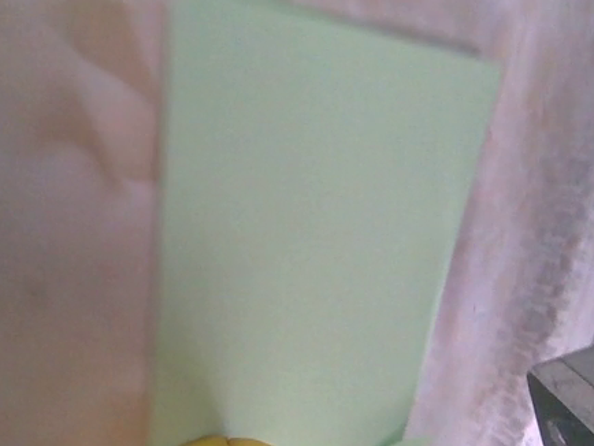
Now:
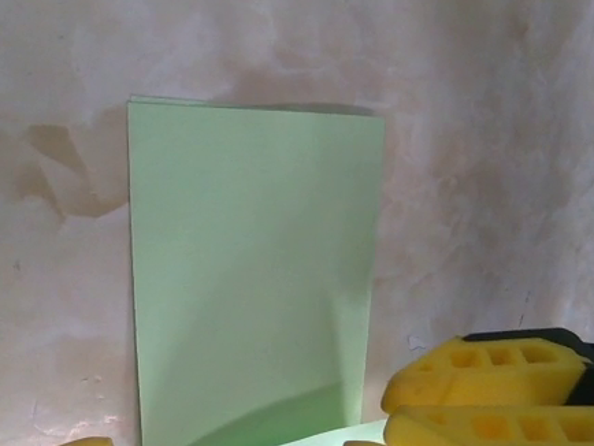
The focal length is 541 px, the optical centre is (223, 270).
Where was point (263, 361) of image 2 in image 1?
[352, 367]
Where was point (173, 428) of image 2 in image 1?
out of view
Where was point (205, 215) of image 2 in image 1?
[315, 169]
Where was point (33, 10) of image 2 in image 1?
out of view
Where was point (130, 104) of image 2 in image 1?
out of view
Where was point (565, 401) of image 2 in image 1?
out of view
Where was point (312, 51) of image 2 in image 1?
out of view
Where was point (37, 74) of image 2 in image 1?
out of view
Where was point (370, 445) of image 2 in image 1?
on the gripper
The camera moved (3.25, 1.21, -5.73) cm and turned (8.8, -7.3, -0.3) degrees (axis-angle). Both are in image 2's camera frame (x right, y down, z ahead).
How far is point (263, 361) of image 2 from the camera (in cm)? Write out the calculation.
Same point in image 1: (352, 367)
Lens distortion: small
With the camera's turn undone = (352, 367) rotated by (-8.8, 7.3, 0.3) degrees = (434, 463)
Disparity in x = 434 − 263 = 171 px
Pixels from centre = 434 − 223 = 211 px
Depth = (focal length × move right − pixels from centre × move ahead) ÷ disparity = (541 × 3.25 − 211 × (-5.73)) ÷ 171 = (1758.25 − (-1209.03)) ÷ 171 = 2967.28 ÷ 171 = 17.4 cm
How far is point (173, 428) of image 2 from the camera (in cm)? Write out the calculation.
Same point in image 1: out of view, so can't triangulate
Depth ≈ 15.4 cm
